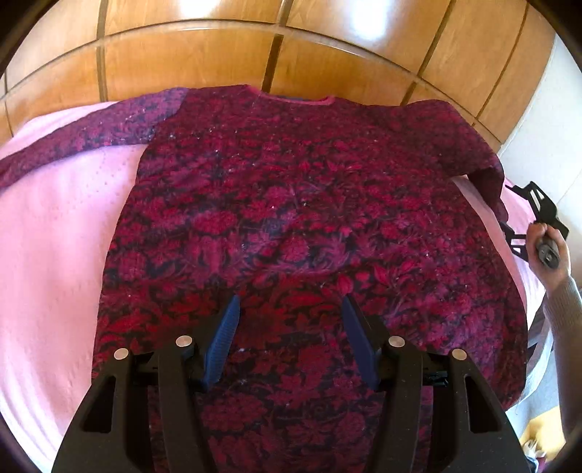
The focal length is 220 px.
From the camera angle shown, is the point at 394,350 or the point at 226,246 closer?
the point at 394,350

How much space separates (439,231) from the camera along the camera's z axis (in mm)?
188

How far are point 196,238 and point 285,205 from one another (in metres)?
0.068

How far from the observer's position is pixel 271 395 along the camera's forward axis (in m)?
0.089

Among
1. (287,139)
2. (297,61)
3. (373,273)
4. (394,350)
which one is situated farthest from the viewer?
(297,61)

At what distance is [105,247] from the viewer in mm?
118

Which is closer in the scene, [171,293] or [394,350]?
[394,350]

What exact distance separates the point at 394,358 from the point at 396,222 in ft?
0.457

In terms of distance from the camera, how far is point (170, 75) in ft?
1.144

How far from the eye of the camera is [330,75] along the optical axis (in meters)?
0.437

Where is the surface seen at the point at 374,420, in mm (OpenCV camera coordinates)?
(44, 94, 83)

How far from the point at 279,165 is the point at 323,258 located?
9.6 cm

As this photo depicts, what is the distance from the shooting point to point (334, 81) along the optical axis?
45.2cm

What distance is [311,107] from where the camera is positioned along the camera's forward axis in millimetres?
299

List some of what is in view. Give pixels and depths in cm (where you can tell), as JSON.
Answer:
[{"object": "pink bedspread", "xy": [55, 255]}, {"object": "dark red floral knitted sweater", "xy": [302, 226], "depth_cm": 15.4}]

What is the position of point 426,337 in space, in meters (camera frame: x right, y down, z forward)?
(0.091, 0.064, 0.119)

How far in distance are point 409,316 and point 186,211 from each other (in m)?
0.166

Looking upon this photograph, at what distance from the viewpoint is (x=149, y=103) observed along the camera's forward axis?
216 mm
